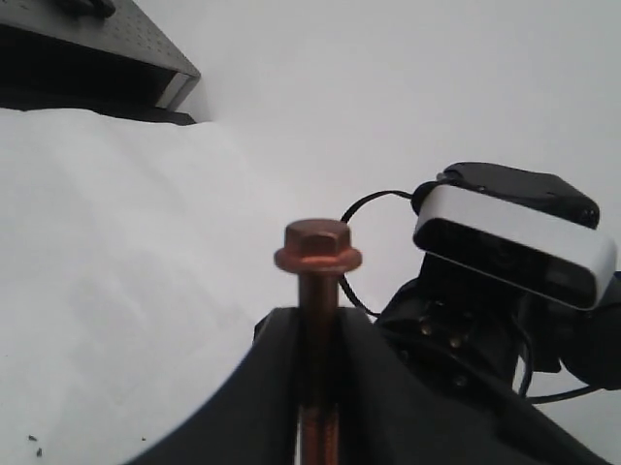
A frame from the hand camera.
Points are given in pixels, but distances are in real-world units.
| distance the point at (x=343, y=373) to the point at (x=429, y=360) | 114 millimeters |
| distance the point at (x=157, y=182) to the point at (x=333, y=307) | 510 millimeters |
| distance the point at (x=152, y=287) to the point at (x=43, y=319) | 111 millimeters |
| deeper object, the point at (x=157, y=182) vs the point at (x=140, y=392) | The point at (x=157, y=182) |
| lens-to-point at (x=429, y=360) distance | 200 millimeters |
